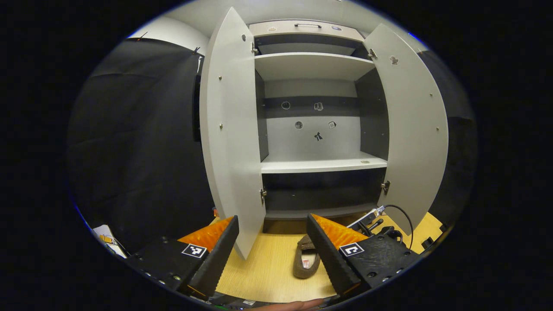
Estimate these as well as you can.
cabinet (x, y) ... [322, 164]
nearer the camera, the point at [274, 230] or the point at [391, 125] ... The point at [391, 125].
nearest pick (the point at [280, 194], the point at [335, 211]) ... The point at [335, 211].
